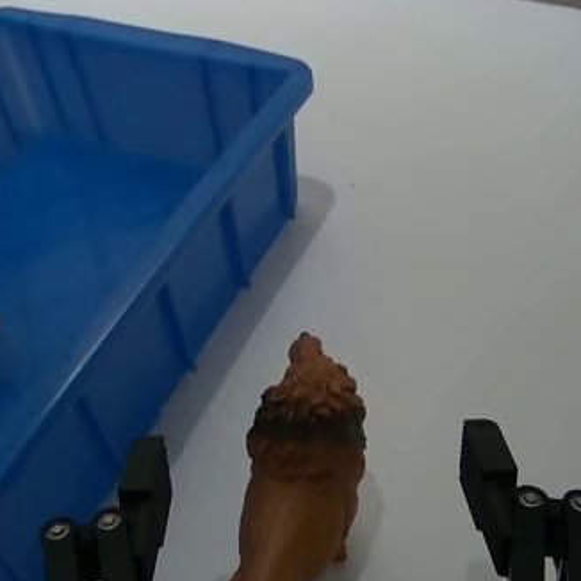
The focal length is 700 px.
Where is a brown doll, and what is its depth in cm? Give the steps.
Location: (307, 437)
Edge pixels: (252, 470), (357, 490)
Size in pixels = √((357 - 252)² + (490 - 470)²) = 107 px
Physical size ≈ 3.0 cm
Distance = focal length · physical size / size in pixels = 700 · 3.0 / 107 = 19.6 cm
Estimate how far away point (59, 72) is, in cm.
34.8
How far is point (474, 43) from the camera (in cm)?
42.9
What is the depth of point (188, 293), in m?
0.254
